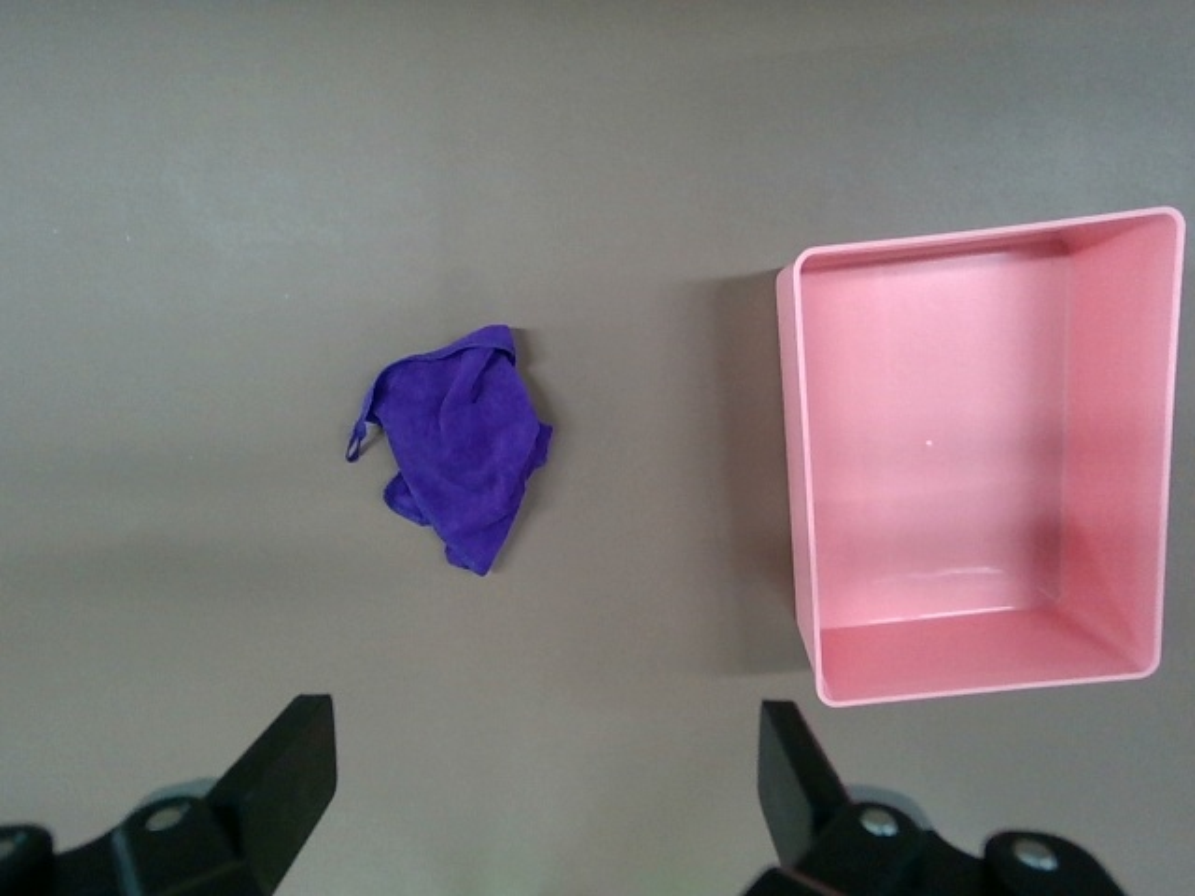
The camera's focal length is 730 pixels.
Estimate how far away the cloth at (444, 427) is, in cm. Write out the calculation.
Real span ≈ 14.4 cm
Edges: (369, 389), (532, 472)
Apparent span = √((532 − 369)² + (472 − 389)²) = 183 px
Distance from the camera = focal length × real span ÷ apparent span = 730 × 14.4 ÷ 183 = 57.4 cm
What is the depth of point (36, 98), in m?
0.54
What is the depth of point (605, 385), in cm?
57.8
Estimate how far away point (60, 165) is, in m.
0.55
